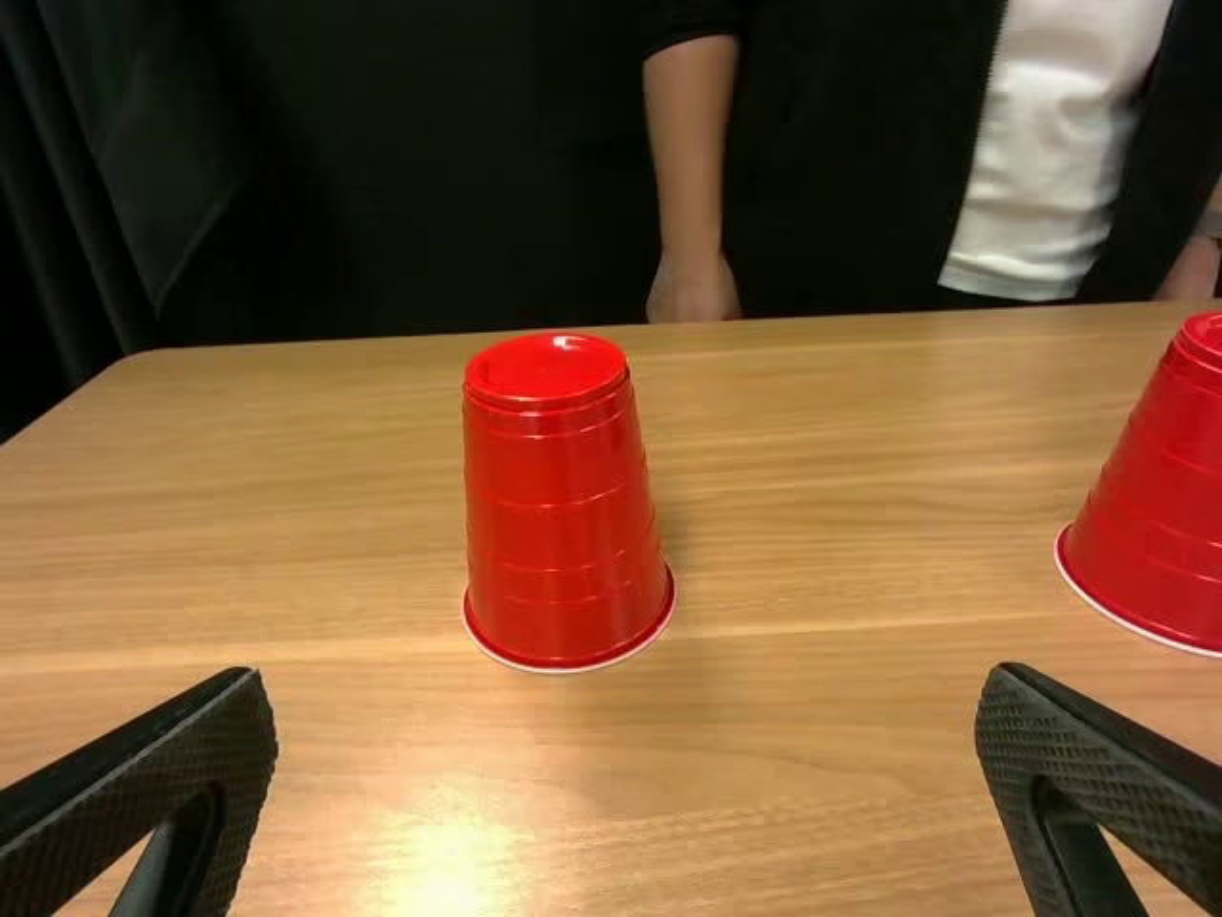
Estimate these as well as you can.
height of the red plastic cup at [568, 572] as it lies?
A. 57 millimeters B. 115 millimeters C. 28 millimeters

B.

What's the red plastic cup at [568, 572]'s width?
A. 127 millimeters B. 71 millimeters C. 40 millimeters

B.

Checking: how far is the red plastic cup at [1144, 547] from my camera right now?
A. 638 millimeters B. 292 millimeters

B.

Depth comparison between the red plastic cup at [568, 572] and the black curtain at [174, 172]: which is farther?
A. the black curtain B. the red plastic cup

A.

